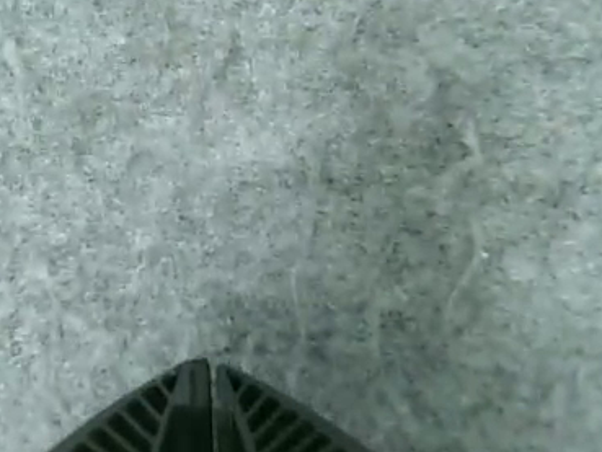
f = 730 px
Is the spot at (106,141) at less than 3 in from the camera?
no
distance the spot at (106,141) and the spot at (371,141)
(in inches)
2.5
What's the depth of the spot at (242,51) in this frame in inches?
7.1
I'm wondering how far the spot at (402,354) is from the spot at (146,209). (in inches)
2.6
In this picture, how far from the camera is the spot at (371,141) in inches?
6.9
